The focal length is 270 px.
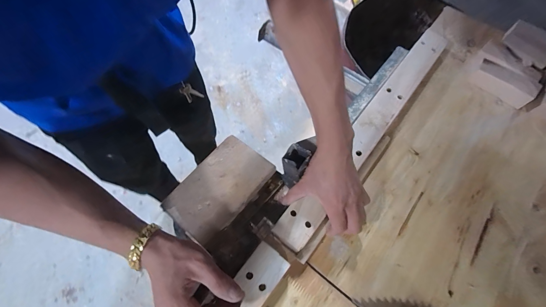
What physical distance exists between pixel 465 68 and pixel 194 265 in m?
0.61

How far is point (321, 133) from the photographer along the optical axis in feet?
1.12

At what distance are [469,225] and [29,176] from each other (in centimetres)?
58.1

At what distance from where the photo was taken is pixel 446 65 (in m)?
0.56

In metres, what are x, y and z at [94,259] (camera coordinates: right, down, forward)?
(-0.700, 0.416, 1.043)

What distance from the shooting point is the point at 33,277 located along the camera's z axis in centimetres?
101.2

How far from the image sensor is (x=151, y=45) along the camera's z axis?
396 mm

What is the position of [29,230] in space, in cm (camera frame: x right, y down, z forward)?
(-96.8, 30.7, 106.2)

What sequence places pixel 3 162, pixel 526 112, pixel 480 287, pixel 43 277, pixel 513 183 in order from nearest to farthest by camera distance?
pixel 3 162 < pixel 480 287 < pixel 513 183 < pixel 526 112 < pixel 43 277

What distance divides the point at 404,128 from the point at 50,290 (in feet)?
4.33

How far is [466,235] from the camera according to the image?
41.4 centimetres

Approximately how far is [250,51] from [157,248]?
141.2cm

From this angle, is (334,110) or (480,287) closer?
(334,110)

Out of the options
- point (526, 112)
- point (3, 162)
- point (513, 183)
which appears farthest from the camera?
point (526, 112)

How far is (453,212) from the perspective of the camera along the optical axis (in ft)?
1.41

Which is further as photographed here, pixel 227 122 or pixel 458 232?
pixel 227 122

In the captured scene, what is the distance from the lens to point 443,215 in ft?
1.40

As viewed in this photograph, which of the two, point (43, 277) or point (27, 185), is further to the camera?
point (43, 277)

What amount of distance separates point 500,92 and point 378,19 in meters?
1.05

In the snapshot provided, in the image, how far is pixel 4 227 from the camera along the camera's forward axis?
105.5cm

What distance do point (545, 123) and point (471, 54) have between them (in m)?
0.19

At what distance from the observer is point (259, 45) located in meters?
1.52

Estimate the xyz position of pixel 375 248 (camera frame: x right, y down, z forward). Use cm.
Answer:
(15.2, 14.2, 39.6)
